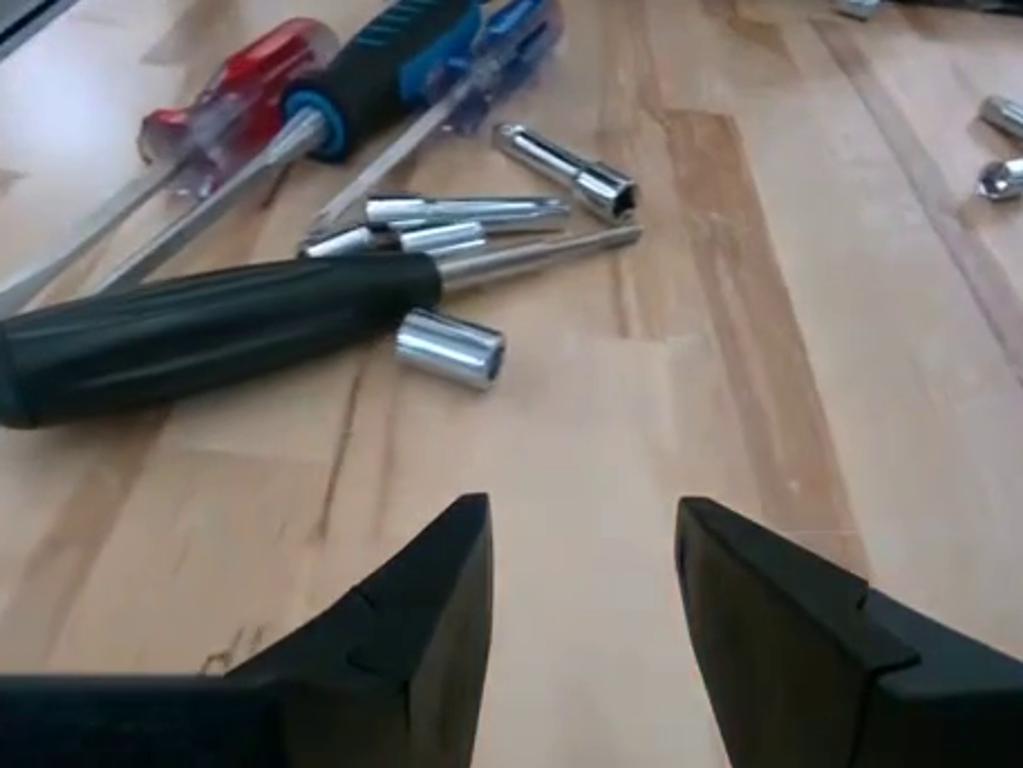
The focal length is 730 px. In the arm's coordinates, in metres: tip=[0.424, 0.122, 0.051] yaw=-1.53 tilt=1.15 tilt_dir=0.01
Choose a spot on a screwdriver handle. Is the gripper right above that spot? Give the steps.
Screwdriver handle: at (368, 90)
Going straight down, the gripper lands at: (551, 688)
Offset right in the picture: about -0.066 m
Offset up in the picture: about 0.204 m
Picture right, in the arm's axes = (cos(yaw), sin(yaw)) = (cos(-1.53), sin(-1.53)) = (0.041, -0.999)
Picture up, in the arm's axes = (-sin(yaw), cos(yaw)) = (0.999, 0.041)
Move = offset right * picture right + offset up * picture up = -0.066 * (0.041, -0.999) + 0.204 * (0.999, 0.041) = (0.201, 0.074) m
Goal = tip + move = (0.424, 0.122) + (0.201, 0.074) = (0.625, 0.196) m
Length of the move = sqrt(0.201^2 + 0.074^2) = 0.214 m
Lined up (within 0.02 m)? 0.214 >= 0.02, so no
